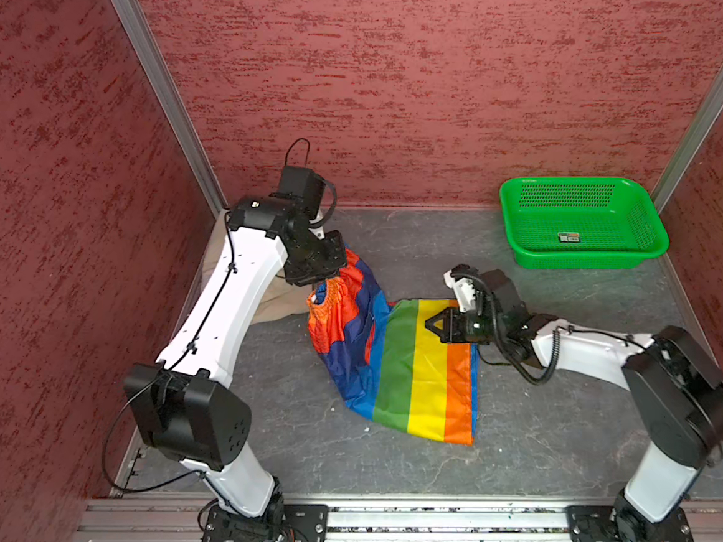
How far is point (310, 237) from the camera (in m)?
0.654
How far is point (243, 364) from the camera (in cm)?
95.0
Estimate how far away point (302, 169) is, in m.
0.635
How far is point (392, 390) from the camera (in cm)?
87.0
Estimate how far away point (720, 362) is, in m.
1.013
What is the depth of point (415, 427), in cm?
82.7
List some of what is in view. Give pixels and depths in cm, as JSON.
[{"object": "green plastic basket", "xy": [607, 223], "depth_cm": 121.2}]
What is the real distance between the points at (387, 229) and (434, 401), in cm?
49.2
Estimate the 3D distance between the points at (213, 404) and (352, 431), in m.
0.483
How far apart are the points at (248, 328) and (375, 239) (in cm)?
67.5
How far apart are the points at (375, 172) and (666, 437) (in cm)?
87.9
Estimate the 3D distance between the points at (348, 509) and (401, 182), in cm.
76.7
